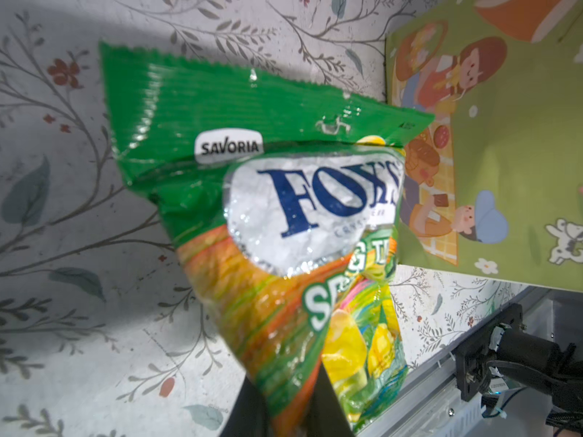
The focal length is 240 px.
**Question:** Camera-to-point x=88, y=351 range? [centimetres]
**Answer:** approx. 12.4 cm

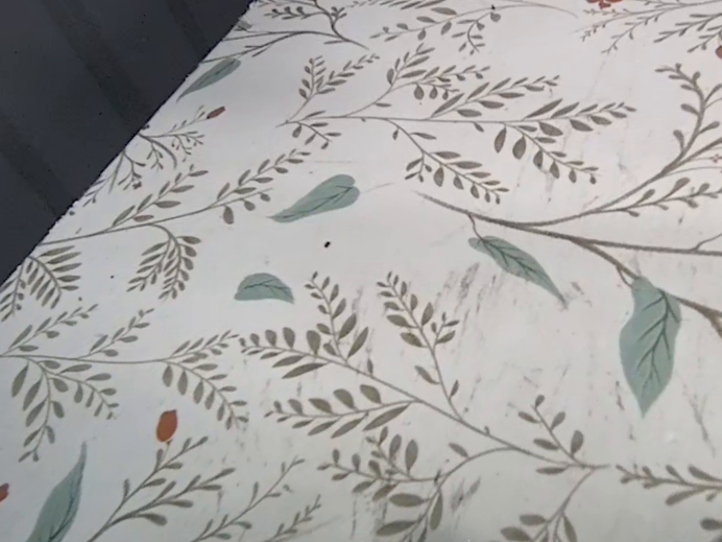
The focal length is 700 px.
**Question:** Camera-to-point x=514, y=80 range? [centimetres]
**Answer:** approx. 26.5 cm

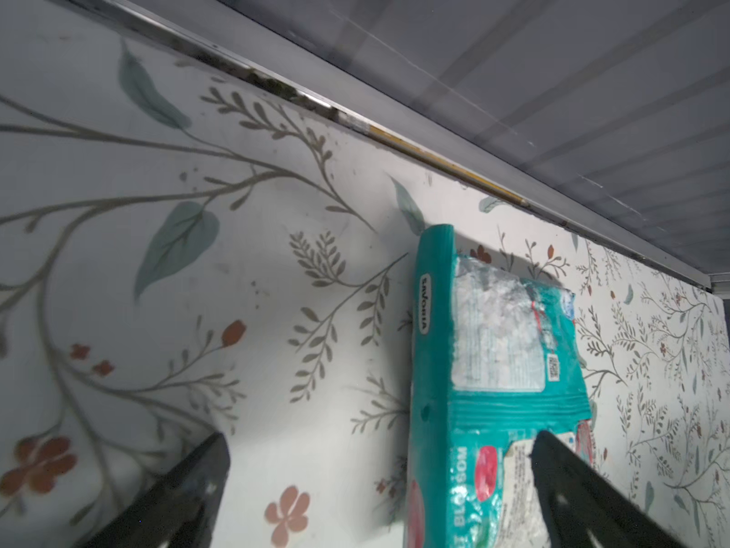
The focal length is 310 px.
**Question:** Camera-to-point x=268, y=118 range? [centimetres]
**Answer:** approx. 12.2 cm

